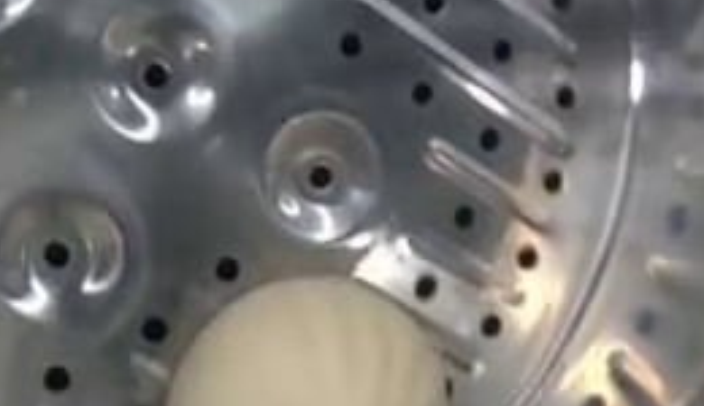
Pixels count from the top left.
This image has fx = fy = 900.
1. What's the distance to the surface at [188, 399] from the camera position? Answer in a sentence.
The camera sees the surface at [188, 399] at a depth of 23 cm.
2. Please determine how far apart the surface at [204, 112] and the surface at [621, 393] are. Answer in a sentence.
The distance of the surface at [204, 112] from the surface at [621, 393] is about 14 cm.
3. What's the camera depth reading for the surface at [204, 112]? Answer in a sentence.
The z-distance from the camera to the surface at [204, 112] is 23 cm.
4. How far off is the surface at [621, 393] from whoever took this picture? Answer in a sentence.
The distance between the lens and the surface at [621, 393] is 25 cm.
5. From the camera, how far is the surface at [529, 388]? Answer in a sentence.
Measured from the camera, the surface at [529, 388] is 26 cm away.
